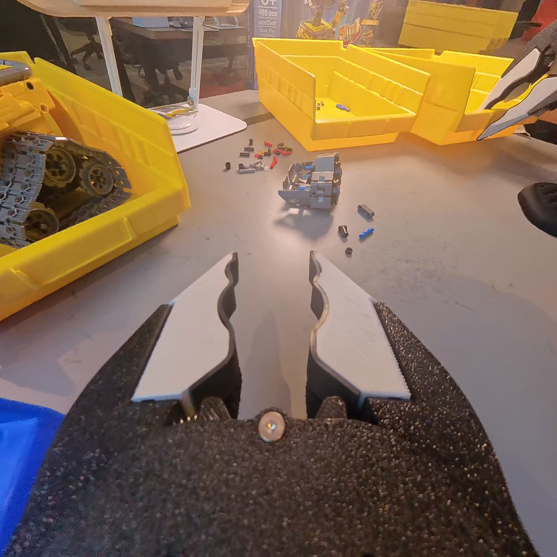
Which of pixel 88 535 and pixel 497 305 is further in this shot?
pixel 497 305

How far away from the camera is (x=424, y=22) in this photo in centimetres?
75.7

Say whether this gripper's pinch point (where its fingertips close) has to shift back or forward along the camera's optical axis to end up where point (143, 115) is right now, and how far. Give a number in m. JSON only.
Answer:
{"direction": "forward", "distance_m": 0.050}

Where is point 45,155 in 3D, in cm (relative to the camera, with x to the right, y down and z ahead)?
(-18.9, -10.0, 19.0)

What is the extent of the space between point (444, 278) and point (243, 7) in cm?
49.2

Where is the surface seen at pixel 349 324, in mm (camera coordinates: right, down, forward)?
(26, 17, 84)

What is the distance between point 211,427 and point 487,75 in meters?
0.754

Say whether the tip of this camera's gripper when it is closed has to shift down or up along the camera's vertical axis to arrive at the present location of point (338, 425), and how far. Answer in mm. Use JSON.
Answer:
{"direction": "down", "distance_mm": 47}

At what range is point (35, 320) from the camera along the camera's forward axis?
18.5cm

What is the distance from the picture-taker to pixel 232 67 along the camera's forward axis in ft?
7.757

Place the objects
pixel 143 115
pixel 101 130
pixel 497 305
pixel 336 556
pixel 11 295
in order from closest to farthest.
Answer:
1. pixel 336 556
2. pixel 11 295
3. pixel 143 115
4. pixel 497 305
5. pixel 101 130

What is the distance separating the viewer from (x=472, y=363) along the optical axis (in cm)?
18.8

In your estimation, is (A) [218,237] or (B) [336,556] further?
(A) [218,237]

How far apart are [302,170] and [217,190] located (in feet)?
0.397

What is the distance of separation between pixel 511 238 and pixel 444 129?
218mm

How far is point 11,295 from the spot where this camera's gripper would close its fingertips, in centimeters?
18.7

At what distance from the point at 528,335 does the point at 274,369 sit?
0.228 meters

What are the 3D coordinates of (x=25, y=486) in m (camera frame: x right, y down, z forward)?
(-0.102, 0.084, 0.094)

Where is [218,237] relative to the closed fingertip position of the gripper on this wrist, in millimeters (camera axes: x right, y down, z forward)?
(-67, -31, 105)

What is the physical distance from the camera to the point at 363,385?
65 millimetres

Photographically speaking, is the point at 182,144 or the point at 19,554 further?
the point at 182,144

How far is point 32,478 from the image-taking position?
0.322ft

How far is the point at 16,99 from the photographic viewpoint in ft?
0.621

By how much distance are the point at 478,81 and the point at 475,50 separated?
40.5 centimetres

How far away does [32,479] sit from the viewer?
99mm

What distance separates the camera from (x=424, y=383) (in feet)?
0.215

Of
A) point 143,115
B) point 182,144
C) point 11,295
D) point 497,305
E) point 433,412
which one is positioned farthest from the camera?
point 182,144
